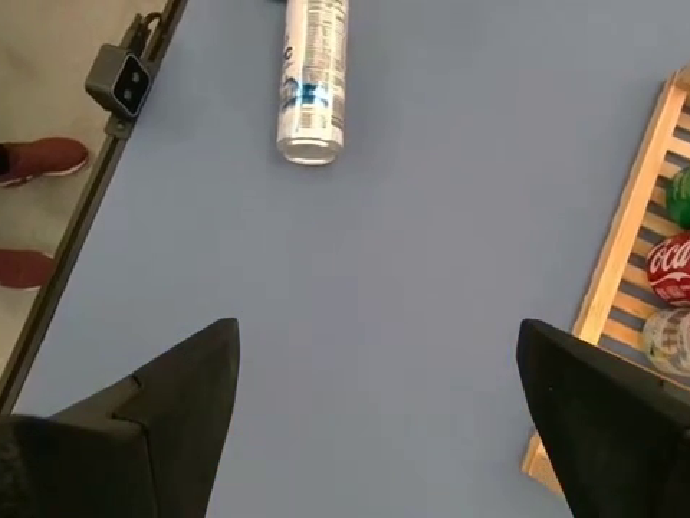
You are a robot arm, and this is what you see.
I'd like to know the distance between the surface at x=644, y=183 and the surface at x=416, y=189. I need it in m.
0.208 m

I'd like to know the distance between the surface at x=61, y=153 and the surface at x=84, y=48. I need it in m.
0.340 m

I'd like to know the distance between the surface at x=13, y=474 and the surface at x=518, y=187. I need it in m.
0.445 m

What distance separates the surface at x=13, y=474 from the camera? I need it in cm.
4.0 cm

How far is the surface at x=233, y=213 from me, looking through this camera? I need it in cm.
41.8 cm

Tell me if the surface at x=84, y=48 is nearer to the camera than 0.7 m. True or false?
false

